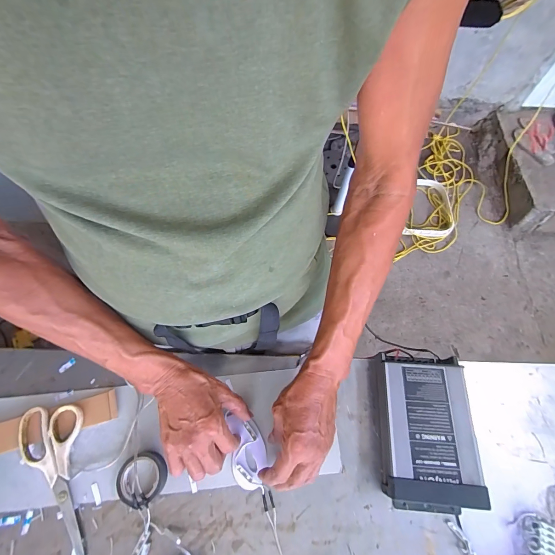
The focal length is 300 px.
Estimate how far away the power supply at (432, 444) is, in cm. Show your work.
Edge pixels: (428, 358), (438, 513)
True size ≈ 21.0 cm
Size in the image = sqrt((438 - 428)^2 + (513 - 358)^2) = 155 px
Depth = focal length * true size / size in the image = 300 * 21.0 / 155 = 40.6 cm
